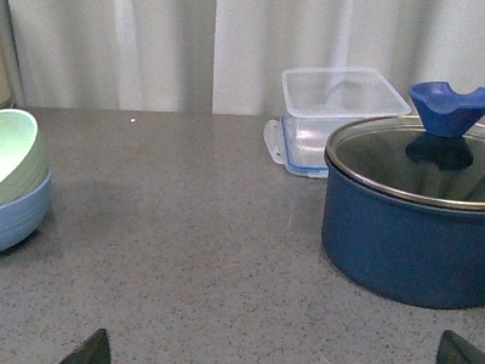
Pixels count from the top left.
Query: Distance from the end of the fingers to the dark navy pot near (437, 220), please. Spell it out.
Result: two hundred forty millimetres
